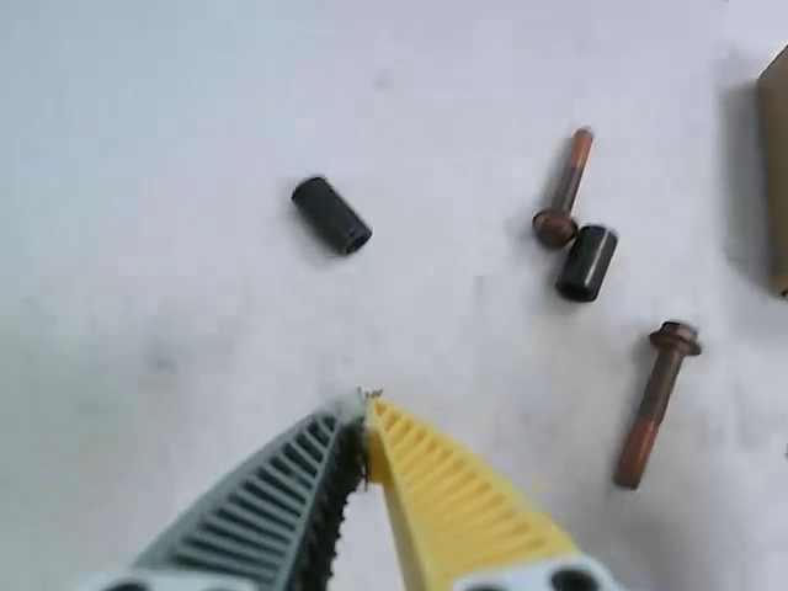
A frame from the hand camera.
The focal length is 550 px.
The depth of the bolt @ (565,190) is 26 centimetres.
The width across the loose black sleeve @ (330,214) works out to 2 centimetres.
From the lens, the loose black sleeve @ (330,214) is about 23 centimetres away.
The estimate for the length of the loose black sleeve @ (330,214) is 4 centimetres.
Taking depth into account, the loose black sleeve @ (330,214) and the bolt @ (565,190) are 11 centimetres apart.
